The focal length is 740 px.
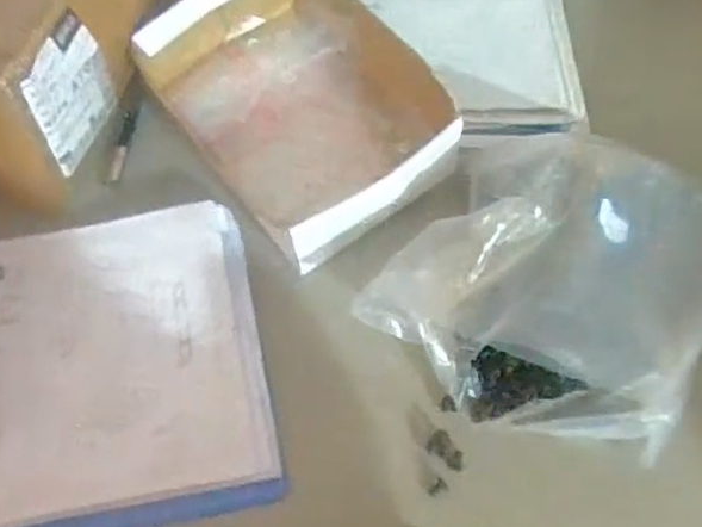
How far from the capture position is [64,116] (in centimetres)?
52.8

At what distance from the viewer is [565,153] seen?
0.504 meters

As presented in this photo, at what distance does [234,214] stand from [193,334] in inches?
3.94

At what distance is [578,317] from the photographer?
480 mm

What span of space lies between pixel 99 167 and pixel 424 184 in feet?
0.848

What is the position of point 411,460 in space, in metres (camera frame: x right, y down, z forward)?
(0.040, 0.129, 0.483)

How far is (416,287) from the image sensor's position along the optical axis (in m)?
0.486

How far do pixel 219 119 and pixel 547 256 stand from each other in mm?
278

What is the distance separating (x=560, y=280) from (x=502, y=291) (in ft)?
0.123

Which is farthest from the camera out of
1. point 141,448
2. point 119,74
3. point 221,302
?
point 119,74

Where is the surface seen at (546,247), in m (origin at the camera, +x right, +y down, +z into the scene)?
(0.127, -0.010, 0.487)

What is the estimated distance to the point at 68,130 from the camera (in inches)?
21.18

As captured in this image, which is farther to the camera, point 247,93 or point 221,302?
point 247,93

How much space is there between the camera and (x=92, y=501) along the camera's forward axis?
0.452 meters

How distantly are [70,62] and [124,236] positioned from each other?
0.127m

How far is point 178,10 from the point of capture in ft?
1.932

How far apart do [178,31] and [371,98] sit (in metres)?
0.164

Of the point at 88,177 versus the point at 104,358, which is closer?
the point at 104,358

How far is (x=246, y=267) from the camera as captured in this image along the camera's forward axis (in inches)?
21.37

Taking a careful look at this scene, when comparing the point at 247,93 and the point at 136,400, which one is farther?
the point at 247,93

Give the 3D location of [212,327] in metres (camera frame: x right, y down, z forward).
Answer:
(-0.097, 0.045, 0.518)

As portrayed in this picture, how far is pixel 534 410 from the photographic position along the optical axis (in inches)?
19.07

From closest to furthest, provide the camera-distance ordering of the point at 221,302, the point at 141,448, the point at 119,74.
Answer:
the point at 141,448 → the point at 221,302 → the point at 119,74
